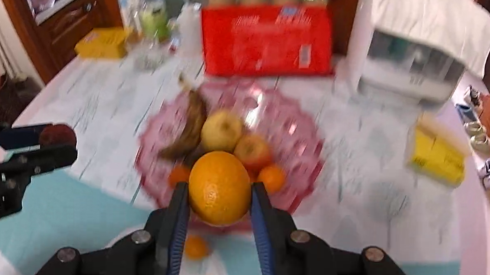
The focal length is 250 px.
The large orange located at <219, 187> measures 1 inch across.
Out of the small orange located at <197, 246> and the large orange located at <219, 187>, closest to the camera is the large orange.
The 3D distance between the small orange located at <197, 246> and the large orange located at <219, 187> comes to 9 inches.
